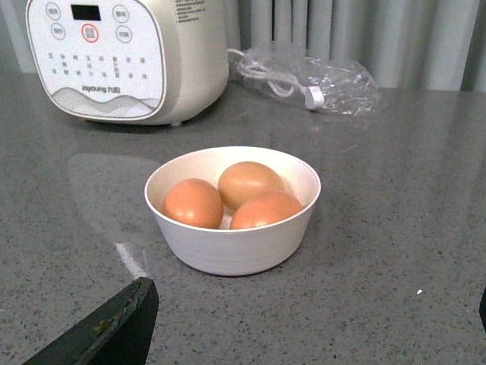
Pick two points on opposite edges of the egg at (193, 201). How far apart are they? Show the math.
Physical size ≈ 4.0 cm
Edge pixels: (166, 195), (223, 209)
Size in pixels = sqrt((223 - 166)^2 + (209 - 195)^2) = 59 px
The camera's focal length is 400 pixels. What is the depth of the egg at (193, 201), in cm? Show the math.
Distance from the camera = focal length * physical size / size in pixels = 400 * 4.0 / 59 = 27.1 cm
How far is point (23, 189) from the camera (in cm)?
35.3
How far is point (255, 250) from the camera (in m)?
0.238
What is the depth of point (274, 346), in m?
0.214
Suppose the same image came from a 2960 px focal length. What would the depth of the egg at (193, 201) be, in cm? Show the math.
Distance from the camera = focal length * physical size / size in pixels = 2960 * 4.0 / 59 = 200.7 cm
